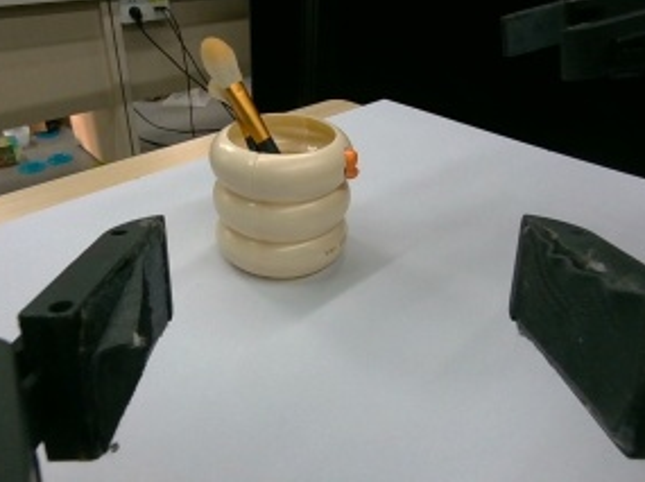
Find the true width of the cream ribbed holder at x=281, y=193. 9.8 centimetres
How far does the cream ribbed holder at x=281, y=193 lie from the point of view of this shot? 32.3 centimetres
